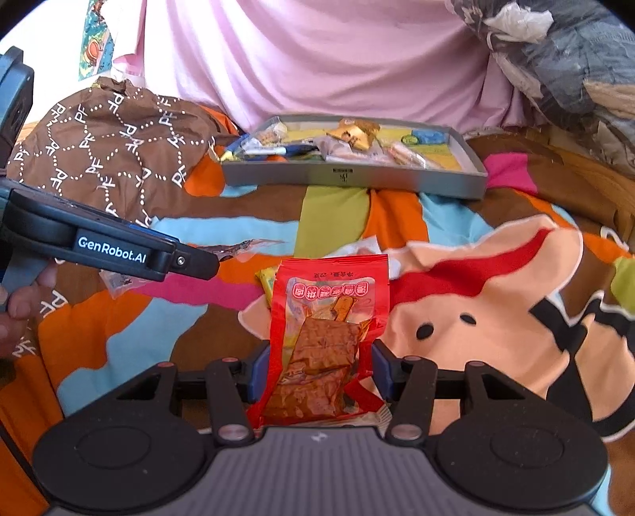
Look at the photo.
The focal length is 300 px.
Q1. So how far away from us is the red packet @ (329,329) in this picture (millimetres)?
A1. about 148 millimeters

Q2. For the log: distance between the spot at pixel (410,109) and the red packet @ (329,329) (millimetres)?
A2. about 539 millimeters

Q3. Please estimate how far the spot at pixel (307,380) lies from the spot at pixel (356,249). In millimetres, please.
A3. about 201 millimeters

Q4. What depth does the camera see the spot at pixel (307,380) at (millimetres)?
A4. about 125 millimeters

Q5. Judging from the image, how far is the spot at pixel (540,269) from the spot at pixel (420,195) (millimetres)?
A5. about 184 millimeters

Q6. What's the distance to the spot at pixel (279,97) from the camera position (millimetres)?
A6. about 514 millimeters

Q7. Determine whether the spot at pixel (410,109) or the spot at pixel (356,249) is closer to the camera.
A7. the spot at pixel (356,249)

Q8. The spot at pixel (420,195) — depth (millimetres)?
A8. about 341 millimeters

